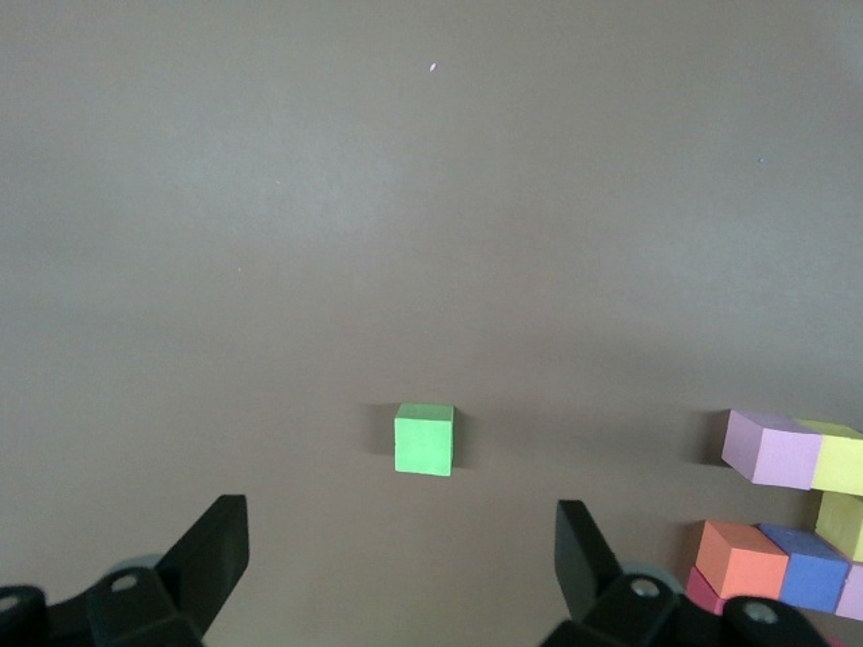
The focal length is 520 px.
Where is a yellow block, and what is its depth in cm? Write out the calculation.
Position in the image: (840, 458)
Edge pixels: (830, 423), (830, 491)
Size in the image = 491 − 423 = 68 px
Real size ≈ 7.1 cm
Depth = focal length × real size / size in the image = 520 × 7.1 / 68 = 54.3 cm
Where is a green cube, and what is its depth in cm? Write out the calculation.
Position in the image: (424, 425)
Edge pixels: (422, 473), (425, 404)
Size in the image = √((425 − 422)² + (473 − 404)²) = 69 px
Real size ≈ 7.5 cm
Depth = focal length × real size / size in the image = 520 × 7.5 / 69 = 56.5 cm
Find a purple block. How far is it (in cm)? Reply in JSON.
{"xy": [769, 448], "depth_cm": 52.7}
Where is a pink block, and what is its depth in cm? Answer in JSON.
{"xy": [703, 589], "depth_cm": 58.7}
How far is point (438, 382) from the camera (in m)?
0.598
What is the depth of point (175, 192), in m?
0.581
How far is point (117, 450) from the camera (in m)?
0.631
